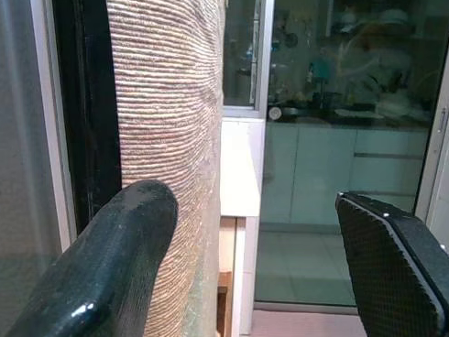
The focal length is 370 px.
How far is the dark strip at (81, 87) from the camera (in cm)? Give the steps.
Physical size ≈ 1.5 cm
Opposite edges: (61, 89), (114, 84)
Size in pixels = √((114 − 61)² + (89 − 84)²) = 53 px
Depth = focal length × physical size ÷ size in pixels = 370 × 1.5 ÷ 53 = 10.5 cm
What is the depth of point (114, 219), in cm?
7.5
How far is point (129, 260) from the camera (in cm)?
6.7
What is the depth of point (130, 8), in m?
0.098
